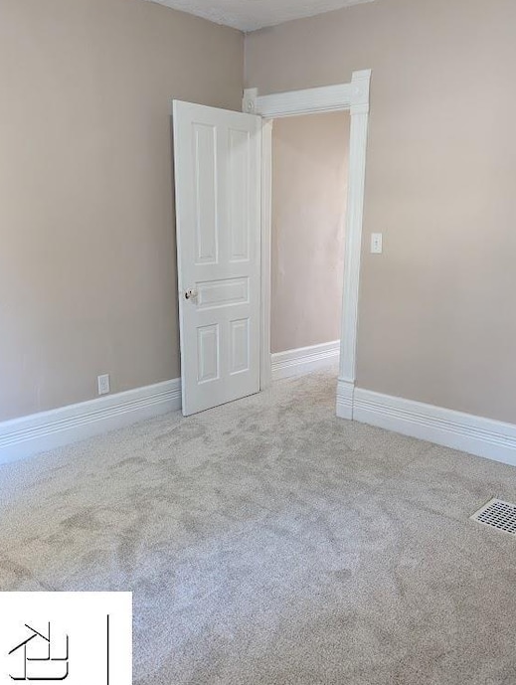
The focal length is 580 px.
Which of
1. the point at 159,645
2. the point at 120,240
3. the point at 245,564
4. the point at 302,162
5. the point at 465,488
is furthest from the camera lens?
the point at 302,162

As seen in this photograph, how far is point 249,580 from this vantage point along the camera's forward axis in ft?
7.49

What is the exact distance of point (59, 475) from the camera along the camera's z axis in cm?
318

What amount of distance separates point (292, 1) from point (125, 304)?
83.5 inches

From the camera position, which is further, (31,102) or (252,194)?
(252,194)

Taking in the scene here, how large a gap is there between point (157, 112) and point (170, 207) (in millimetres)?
596

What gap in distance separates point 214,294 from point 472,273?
5.73 ft

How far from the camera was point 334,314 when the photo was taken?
554 cm

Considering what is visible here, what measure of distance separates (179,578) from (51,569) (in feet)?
1.70

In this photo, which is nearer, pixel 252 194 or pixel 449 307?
pixel 449 307

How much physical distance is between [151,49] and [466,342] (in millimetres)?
2660

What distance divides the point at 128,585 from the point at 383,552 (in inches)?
41.7

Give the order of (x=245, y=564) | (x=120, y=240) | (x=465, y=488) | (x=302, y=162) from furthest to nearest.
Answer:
(x=302, y=162) > (x=120, y=240) > (x=465, y=488) > (x=245, y=564)

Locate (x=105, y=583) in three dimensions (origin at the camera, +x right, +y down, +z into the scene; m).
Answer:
(-0.59, 0.93, 2.25)

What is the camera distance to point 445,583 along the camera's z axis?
2.27m

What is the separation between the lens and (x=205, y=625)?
6.65 ft

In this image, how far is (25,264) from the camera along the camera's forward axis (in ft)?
10.8

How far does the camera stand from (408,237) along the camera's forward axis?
11.9 feet

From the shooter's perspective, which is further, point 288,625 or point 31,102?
point 31,102

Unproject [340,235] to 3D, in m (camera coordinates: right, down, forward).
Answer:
(0.77, -1.00, 5.47)

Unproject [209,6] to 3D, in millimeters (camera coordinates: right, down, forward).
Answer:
(-303, -2094, 3693)

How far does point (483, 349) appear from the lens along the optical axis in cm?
338

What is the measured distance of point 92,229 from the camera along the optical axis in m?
3.57
